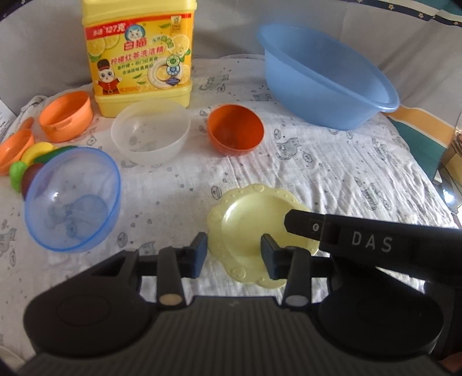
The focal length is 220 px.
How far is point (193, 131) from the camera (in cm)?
26.8
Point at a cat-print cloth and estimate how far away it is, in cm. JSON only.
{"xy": [363, 171], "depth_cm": 27.0}
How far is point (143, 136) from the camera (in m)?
0.253
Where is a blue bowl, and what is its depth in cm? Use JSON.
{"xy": [328, 84], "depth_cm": 22.1}
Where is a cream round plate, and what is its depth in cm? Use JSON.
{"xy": [254, 210], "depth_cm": 18.0}
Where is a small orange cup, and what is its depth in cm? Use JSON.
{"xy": [236, 131], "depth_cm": 25.8}
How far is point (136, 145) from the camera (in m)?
0.243
